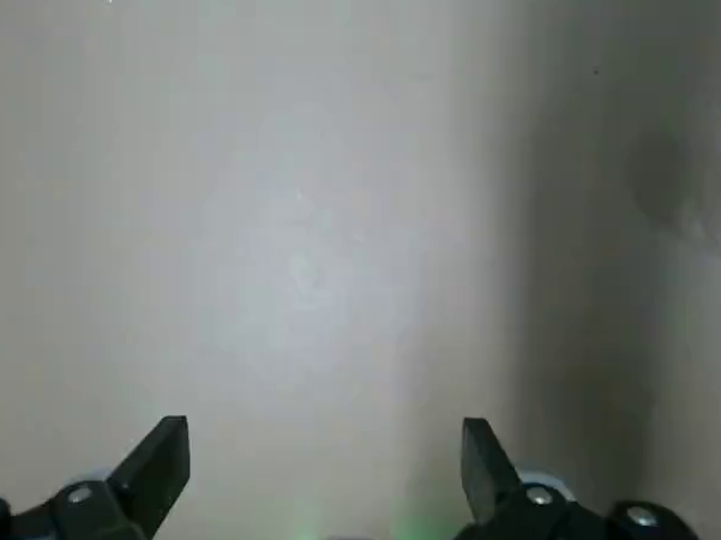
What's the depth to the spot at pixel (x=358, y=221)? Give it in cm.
56.1
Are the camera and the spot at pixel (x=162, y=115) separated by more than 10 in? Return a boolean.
true
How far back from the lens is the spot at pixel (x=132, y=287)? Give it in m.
0.612
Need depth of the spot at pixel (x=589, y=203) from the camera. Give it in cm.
53.0
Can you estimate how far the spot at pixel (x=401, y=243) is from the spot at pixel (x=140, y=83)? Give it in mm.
362
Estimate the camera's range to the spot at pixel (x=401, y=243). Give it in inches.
22.1
